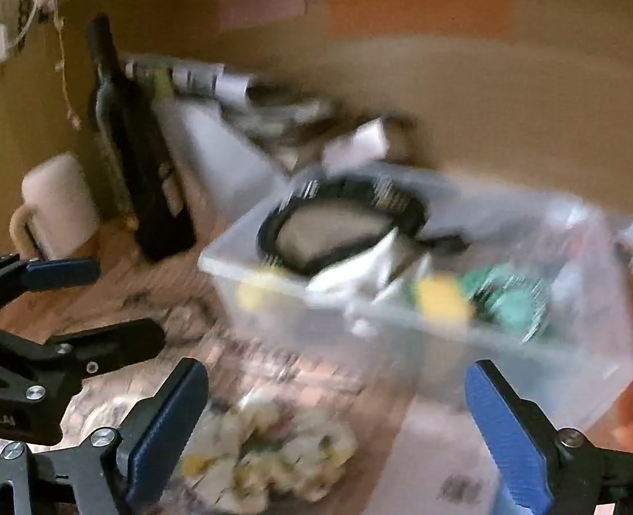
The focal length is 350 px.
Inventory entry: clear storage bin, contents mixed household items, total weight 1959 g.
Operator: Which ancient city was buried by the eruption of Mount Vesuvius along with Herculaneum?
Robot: Pompeii
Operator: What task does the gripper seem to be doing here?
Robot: Possibly tidying or sorting items on a tabletop
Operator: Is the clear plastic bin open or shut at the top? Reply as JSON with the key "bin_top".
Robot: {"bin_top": "open"}
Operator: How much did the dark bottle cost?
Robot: The photo doesn't show what the bottle cost, so I can't tell.
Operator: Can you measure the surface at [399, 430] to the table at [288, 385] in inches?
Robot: The real-world distance between the surface at [399, 430] and the table at [288, 385] is approximately 3.0 in.
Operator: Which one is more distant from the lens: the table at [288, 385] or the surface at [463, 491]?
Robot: From the camera's viewpoint, the farther of the table at [288, 385] and the surface at [463, 491] is the table at [288, 385].
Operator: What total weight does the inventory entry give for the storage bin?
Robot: The entry gives a total weight of 1959 g.
